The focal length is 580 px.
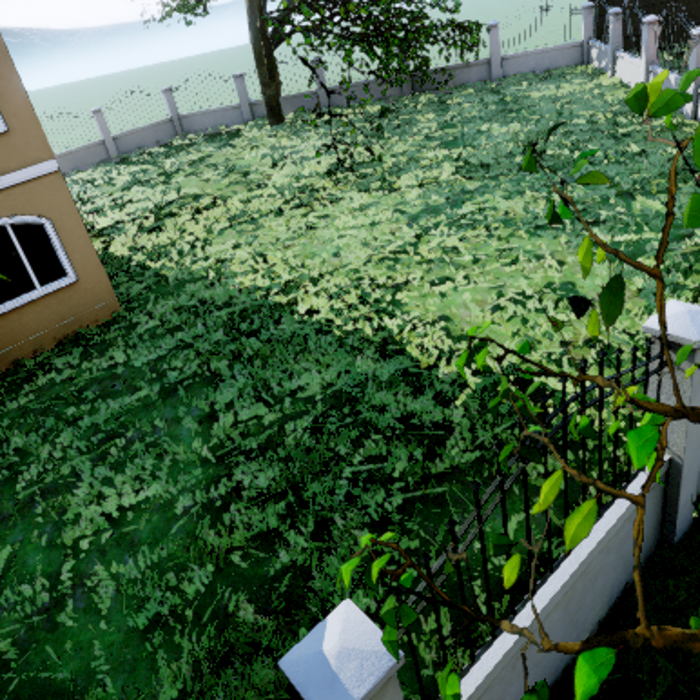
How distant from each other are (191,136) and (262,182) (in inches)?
412

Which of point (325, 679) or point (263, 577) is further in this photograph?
point (263, 577)

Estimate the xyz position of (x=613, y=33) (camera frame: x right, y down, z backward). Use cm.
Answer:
(923, -1112, -1952)

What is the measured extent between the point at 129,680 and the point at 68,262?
25.8 feet

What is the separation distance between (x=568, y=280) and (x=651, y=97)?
894cm

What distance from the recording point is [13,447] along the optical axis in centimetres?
886

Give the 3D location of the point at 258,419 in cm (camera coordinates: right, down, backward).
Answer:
(-133, 97, -853)

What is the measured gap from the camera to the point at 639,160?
45.0 feet

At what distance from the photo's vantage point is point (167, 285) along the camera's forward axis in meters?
12.7

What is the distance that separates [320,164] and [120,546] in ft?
47.8

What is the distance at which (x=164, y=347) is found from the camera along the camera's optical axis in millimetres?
10409

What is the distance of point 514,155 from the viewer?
15670 mm

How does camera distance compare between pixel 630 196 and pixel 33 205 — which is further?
pixel 630 196

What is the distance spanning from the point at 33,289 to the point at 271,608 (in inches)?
314

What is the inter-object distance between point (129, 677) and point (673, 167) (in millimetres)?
6551

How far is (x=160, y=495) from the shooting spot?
762 cm

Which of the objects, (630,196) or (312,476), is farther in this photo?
(630,196)

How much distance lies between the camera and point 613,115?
1660cm

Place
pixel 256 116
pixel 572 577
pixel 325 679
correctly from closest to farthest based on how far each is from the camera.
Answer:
1. pixel 325 679
2. pixel 572 577
3. pixel 256 116

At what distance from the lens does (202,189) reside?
60.4 feet

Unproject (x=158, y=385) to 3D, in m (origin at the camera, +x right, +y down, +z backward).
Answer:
(-3.12, 0.53, -9.47)

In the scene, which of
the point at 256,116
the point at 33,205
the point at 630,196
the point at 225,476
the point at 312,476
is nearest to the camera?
the point at 312,476

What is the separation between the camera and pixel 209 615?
20.8ft
